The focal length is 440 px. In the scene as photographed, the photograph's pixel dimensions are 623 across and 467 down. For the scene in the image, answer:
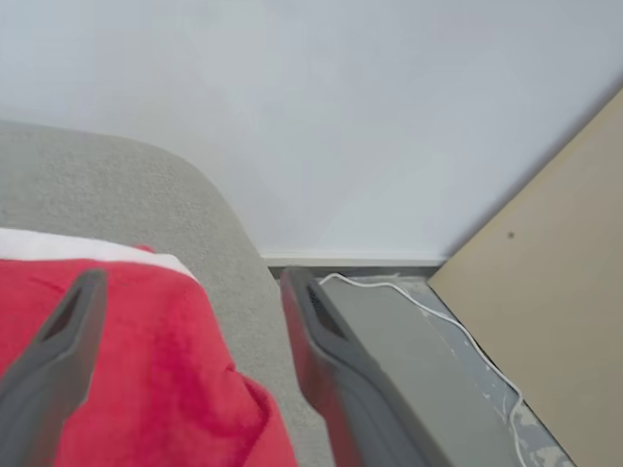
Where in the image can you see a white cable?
(442, 316)

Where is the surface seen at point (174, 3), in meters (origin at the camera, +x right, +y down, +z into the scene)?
(-0.135, -0.232, 0.421)

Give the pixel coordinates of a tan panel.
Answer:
[619,271]

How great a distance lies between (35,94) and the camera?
0.40 meters

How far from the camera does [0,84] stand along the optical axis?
0.37 m

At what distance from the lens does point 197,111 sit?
0.53m

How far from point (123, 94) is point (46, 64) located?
0.09m

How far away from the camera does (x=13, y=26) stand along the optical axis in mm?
347

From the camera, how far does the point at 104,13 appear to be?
15.30 inches

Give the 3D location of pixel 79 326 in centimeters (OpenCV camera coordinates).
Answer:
(-4.5, 1.8, 7.8)

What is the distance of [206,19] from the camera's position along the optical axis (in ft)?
1.49

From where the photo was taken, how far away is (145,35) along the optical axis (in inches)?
16.82

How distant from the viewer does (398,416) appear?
2.80 inches

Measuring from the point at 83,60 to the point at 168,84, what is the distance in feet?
0.33

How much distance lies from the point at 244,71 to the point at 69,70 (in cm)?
20.4
